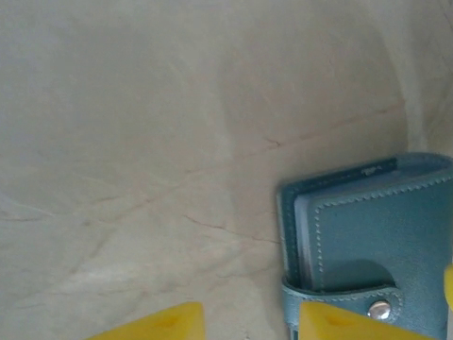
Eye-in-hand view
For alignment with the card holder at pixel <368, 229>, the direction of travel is right.
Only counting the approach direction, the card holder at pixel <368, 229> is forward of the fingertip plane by 5 cm.
